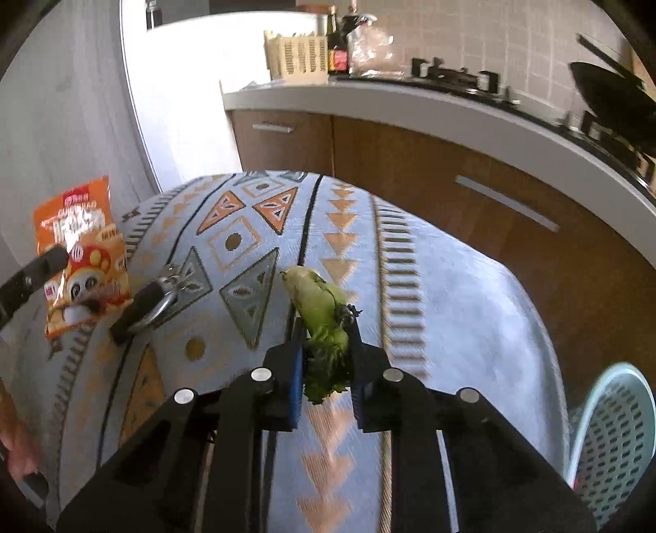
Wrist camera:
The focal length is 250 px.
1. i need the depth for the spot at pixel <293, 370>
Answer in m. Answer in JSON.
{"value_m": 0.081}
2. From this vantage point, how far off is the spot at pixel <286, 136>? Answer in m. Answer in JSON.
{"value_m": 0.474}
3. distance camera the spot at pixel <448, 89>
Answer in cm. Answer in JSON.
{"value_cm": 26.5}
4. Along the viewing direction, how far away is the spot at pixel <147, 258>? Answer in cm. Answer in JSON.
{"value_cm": 20.9}
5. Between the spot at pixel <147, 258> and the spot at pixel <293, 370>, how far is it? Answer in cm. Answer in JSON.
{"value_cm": 21.8}
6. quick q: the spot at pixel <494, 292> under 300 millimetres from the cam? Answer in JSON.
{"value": true}
